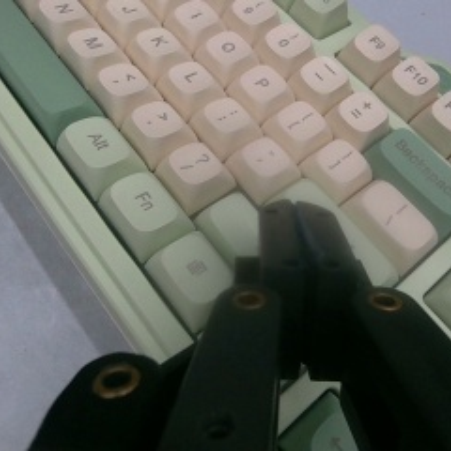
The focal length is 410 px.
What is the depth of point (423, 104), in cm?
14.2
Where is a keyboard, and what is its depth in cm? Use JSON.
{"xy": [175, 111], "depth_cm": 13.1}
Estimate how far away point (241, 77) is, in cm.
13.6
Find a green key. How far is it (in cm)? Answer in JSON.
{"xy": [59, 104], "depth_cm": 12.0}
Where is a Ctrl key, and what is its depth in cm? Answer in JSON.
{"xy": [318, 431], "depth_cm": 8.9}
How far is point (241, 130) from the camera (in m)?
0.126
